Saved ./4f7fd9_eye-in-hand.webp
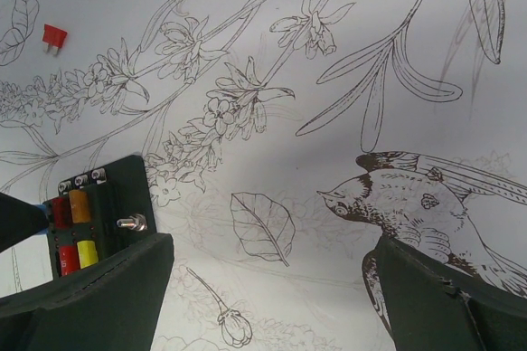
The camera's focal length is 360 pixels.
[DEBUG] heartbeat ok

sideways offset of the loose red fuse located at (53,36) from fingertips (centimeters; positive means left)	15.7
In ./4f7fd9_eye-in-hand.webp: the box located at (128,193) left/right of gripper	left
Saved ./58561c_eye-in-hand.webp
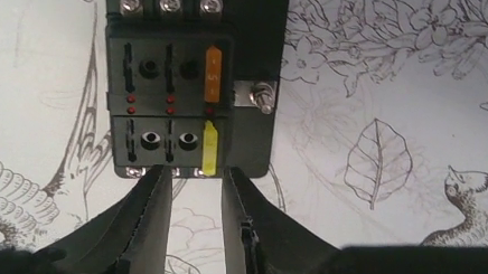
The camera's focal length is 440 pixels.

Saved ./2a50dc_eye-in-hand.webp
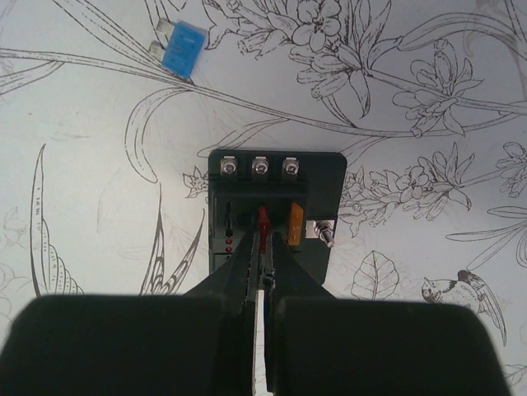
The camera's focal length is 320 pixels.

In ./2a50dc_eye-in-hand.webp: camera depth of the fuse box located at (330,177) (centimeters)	16.9
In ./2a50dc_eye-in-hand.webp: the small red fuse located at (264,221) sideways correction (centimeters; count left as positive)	-0.5
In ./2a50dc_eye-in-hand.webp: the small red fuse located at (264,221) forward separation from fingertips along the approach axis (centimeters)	0.7
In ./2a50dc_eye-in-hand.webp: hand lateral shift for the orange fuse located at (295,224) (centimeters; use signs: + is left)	-2.0
